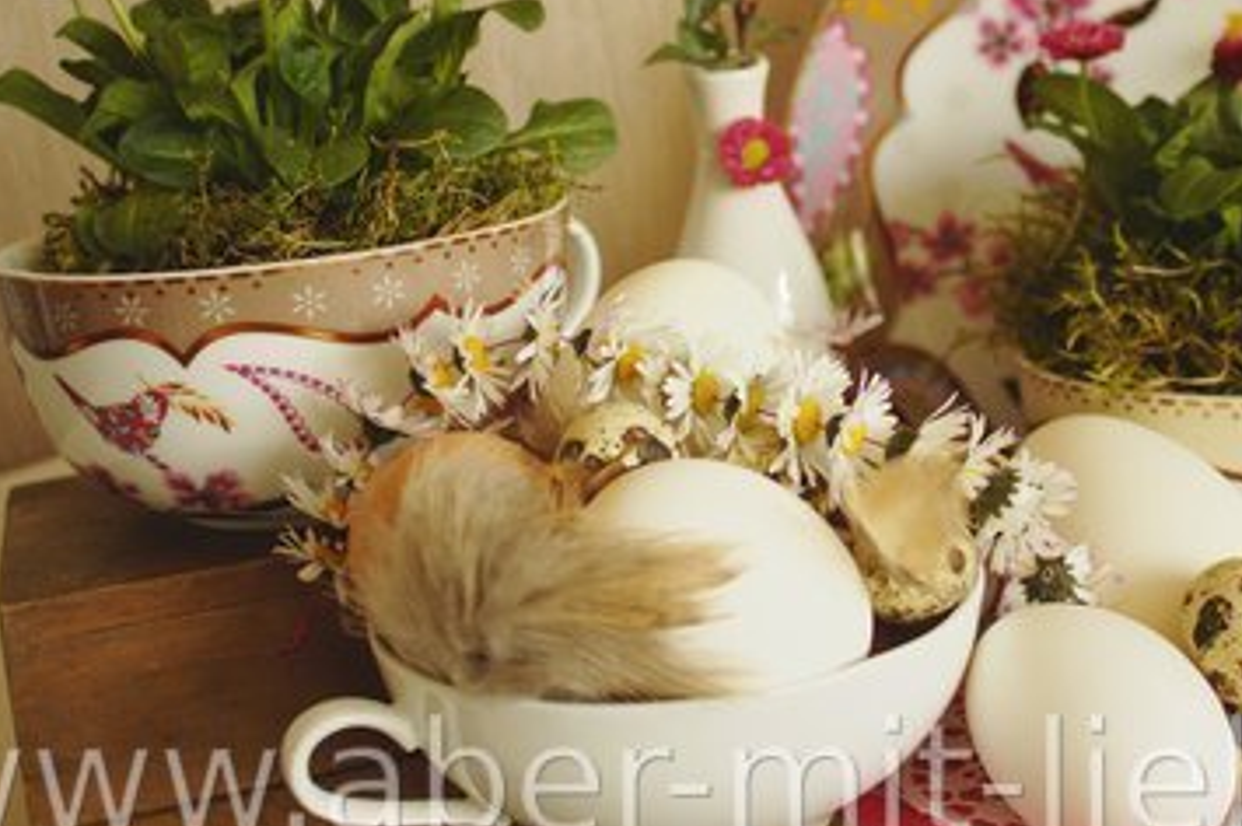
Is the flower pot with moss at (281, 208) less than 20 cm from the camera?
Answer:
no
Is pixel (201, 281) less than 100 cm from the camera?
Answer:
yes
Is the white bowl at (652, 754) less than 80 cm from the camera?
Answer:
yes
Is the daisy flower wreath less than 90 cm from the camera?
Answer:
yes
